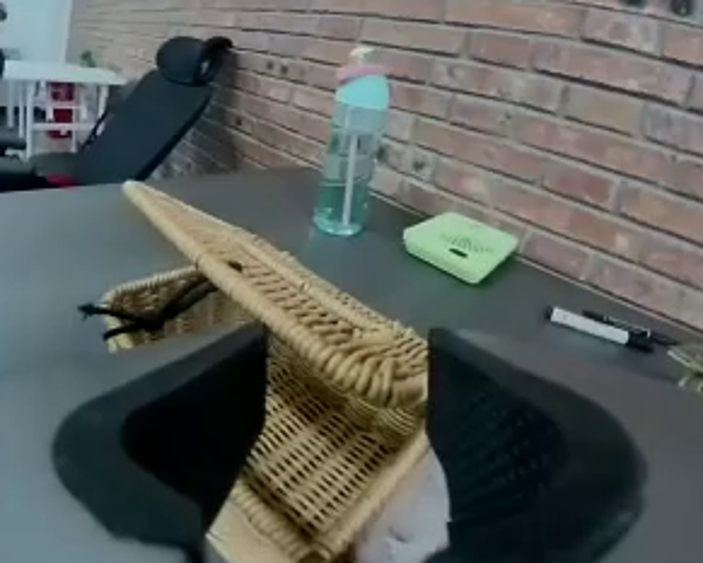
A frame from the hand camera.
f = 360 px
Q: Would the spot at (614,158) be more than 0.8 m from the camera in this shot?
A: no
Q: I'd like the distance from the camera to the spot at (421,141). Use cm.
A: 63.7 cm
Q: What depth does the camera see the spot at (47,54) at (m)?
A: 2.614 m
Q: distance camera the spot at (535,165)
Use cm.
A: 52.6 cm
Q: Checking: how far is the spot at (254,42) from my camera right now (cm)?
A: 84.5 cm
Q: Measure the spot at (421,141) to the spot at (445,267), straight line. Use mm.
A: 275 mm
